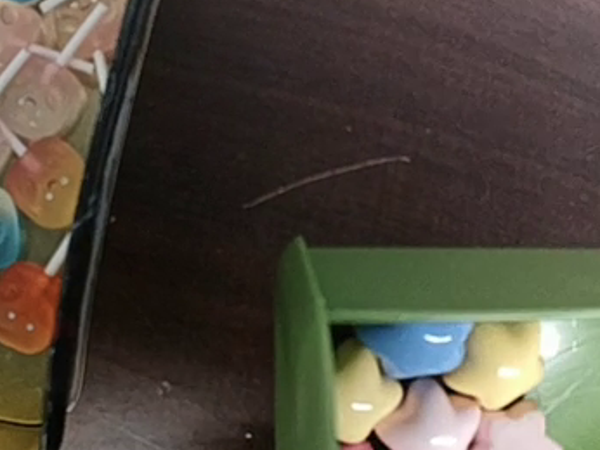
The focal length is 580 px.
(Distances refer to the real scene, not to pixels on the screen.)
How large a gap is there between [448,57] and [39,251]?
141 millimetres

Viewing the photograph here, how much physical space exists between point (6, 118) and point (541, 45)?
18.2cm

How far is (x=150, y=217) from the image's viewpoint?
0.159 meters

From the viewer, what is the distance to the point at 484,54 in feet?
0.628

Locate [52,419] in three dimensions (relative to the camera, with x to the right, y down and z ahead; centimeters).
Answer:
(-4.9, 3.8, 10.4)

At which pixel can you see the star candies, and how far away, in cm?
(444, 435), 11.5 cm

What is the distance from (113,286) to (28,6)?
0.082 m

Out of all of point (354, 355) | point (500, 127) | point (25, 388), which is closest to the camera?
point (354, 355)

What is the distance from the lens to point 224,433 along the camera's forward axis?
0.530ft

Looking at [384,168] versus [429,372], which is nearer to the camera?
[429,372]

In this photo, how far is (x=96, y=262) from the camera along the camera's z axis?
15.3cm

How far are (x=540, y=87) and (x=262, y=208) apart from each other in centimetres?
11.2

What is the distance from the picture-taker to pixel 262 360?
0.540ft

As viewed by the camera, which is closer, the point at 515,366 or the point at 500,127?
the point at 515,366

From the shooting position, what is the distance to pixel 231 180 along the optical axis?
6.53 inches

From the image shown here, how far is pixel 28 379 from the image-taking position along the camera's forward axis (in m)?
0.143

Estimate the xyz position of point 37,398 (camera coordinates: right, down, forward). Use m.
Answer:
(-0.072, 0.047, 0.144)

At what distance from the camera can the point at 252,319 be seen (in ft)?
0.541
